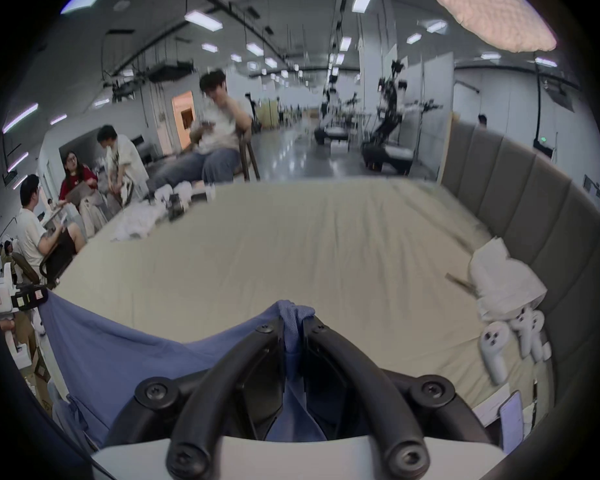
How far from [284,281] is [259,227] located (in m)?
0.229

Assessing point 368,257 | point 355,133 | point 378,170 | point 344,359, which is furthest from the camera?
point 355,133

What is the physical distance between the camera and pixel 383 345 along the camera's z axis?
0.879 feet

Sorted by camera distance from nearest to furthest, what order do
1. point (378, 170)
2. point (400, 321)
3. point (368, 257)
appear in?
point (400, 321), point (368, 257), point (378, 170)

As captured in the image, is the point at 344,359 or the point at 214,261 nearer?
the point at 344,359

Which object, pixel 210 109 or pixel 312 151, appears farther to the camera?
pixel 312 151

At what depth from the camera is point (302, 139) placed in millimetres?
4176

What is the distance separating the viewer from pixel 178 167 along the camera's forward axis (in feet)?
3.389

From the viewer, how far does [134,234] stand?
580 millimetres

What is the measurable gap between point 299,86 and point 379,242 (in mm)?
6965

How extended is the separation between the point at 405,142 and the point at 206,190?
3808mm

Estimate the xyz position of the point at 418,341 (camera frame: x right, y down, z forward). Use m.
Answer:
(0.217, 0.185, 0.259)

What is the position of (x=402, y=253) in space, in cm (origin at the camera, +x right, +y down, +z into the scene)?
(26.3, 3.5, 42.8)

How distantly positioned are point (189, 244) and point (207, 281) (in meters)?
0.189

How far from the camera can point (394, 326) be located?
292mm

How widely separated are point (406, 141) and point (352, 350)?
160.05 inches

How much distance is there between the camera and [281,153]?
323.3cm

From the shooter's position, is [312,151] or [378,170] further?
[312,151]

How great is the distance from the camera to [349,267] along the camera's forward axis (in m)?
0.412

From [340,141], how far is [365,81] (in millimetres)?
2737

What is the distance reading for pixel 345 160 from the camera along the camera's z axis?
2.673m

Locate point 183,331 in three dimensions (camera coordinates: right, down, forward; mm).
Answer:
(-238, 188, 298)

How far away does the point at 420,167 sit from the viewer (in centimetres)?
239.4
